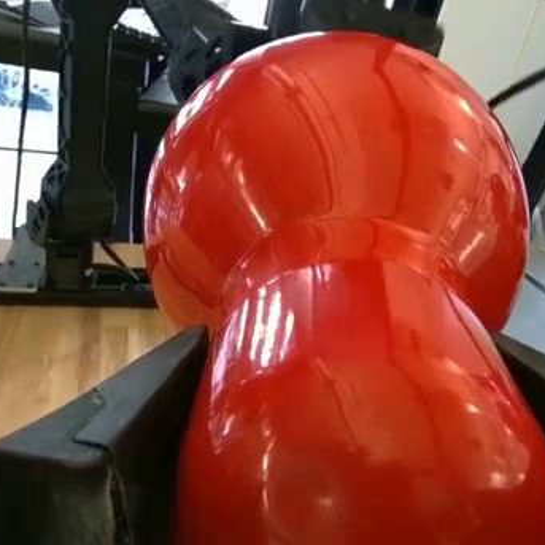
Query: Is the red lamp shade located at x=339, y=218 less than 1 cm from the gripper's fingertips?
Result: no
